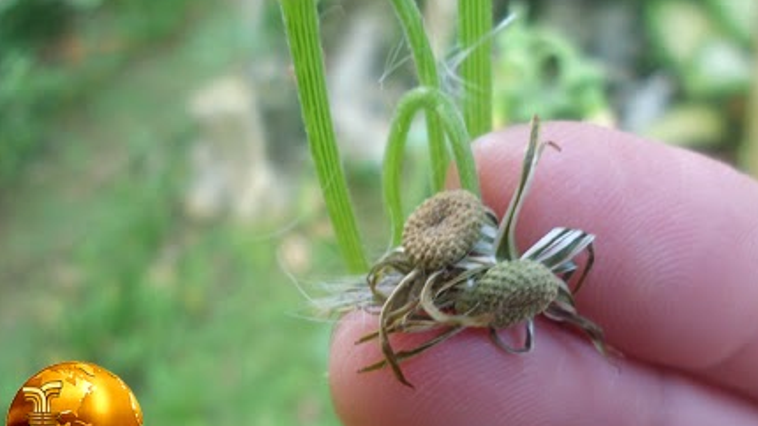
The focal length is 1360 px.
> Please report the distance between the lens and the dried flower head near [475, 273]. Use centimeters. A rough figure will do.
11
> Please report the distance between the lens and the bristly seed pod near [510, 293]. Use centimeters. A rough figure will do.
11
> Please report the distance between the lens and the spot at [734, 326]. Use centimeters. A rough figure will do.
14
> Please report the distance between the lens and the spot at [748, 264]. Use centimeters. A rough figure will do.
13
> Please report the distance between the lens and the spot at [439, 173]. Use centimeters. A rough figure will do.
12
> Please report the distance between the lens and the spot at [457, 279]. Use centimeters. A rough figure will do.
11
